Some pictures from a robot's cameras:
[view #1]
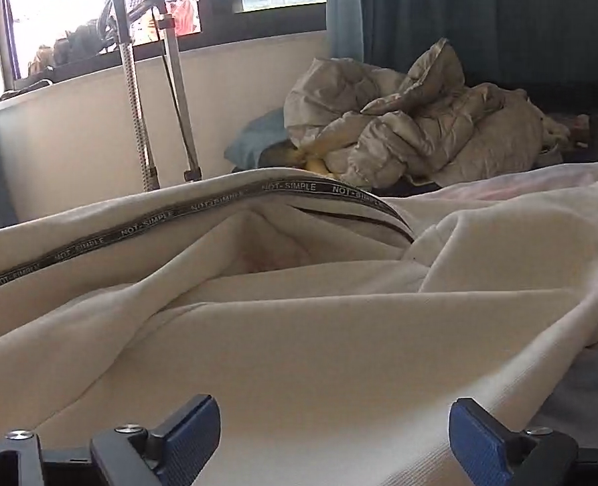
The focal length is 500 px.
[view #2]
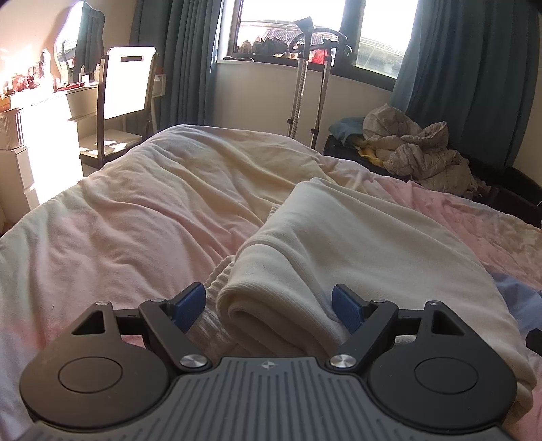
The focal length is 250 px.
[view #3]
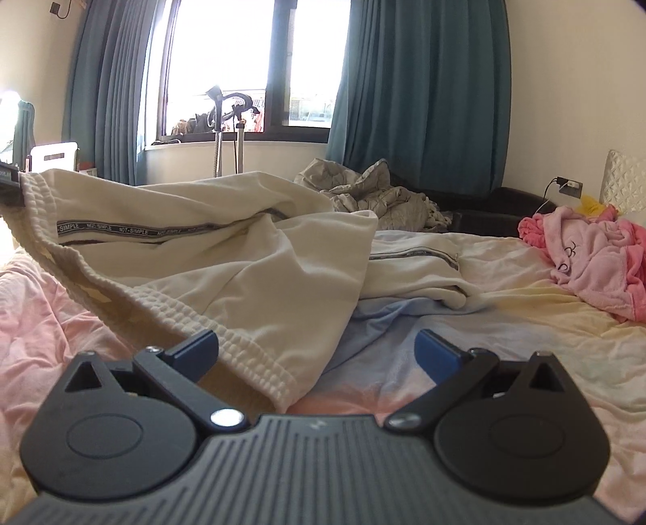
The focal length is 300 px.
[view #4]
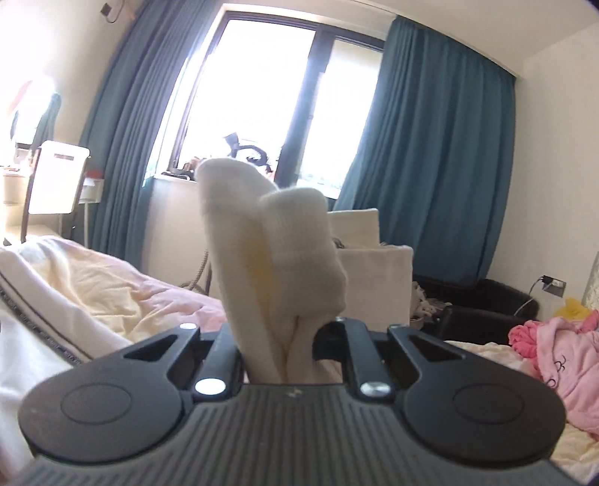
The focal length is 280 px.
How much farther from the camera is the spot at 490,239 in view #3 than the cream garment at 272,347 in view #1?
49.8 centimetres

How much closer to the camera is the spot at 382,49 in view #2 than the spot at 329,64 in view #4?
39.5 centimetres

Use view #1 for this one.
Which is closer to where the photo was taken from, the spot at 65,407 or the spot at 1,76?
The spot at 65,407

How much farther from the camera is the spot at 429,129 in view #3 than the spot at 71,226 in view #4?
50.7 centimetres

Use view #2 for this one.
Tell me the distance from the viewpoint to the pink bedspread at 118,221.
24.6 centimetres

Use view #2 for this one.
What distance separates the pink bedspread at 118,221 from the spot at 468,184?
148.4 centimetres

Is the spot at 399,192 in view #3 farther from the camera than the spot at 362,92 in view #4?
No

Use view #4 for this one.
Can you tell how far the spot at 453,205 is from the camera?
162.3 centimetres

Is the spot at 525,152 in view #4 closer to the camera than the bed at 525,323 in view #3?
No

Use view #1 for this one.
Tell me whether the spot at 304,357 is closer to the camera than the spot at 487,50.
Yes

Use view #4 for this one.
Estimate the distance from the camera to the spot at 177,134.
177.0 centimetres

